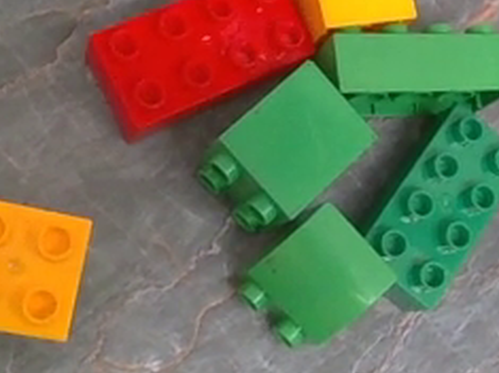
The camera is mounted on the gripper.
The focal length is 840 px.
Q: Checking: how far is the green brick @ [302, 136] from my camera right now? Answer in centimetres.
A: 24.5 cm
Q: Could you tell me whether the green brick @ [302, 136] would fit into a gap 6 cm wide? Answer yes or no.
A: yes
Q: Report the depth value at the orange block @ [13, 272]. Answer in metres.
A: 0.206 m
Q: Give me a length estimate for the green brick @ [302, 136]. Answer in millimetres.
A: 47 mm
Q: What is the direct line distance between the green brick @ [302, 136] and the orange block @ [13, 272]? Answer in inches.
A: 3.5 in
